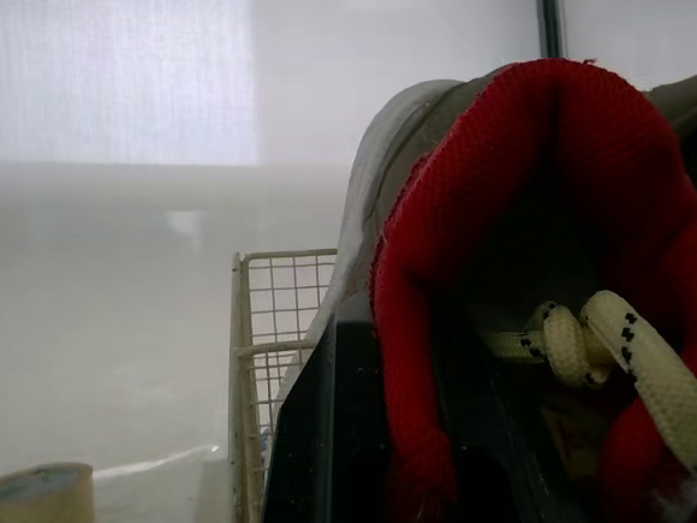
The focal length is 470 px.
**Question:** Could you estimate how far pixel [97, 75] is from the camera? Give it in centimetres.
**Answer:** around 62.5 cm

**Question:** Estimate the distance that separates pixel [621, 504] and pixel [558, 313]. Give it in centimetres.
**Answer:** around 2.7 cm

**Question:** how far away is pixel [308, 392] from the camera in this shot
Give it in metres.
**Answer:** around 0.063 m

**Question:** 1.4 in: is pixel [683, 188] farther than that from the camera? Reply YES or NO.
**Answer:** YES

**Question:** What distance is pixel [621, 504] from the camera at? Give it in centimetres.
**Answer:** around 6.2 cm

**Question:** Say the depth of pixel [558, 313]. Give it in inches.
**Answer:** around 2.8 in

